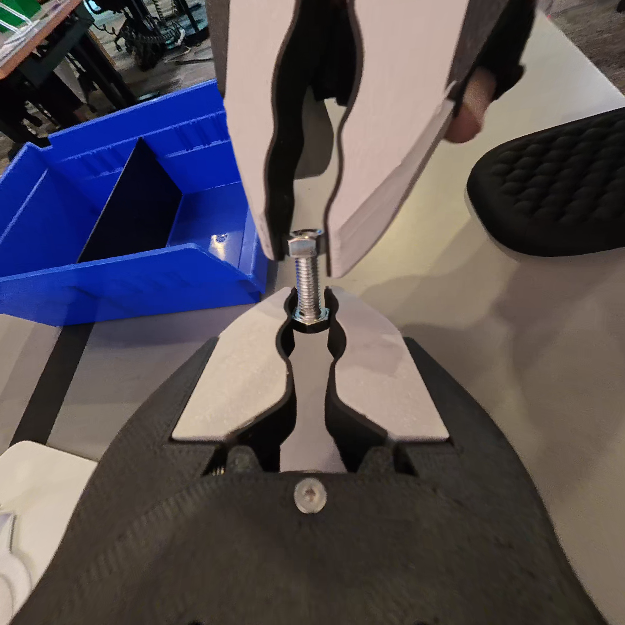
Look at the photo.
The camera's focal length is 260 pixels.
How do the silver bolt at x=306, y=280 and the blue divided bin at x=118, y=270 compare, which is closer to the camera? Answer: the silver bolt
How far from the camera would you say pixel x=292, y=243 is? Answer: 9.4 cm
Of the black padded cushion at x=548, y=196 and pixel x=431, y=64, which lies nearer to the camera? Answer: pixel x=431, y=64
